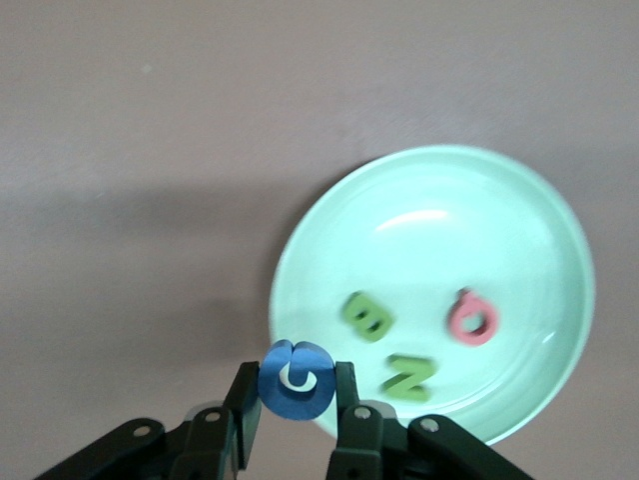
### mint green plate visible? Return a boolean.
True

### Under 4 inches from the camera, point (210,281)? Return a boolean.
False

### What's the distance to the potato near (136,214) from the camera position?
I can't answer that: there isn't a potato in the photo.

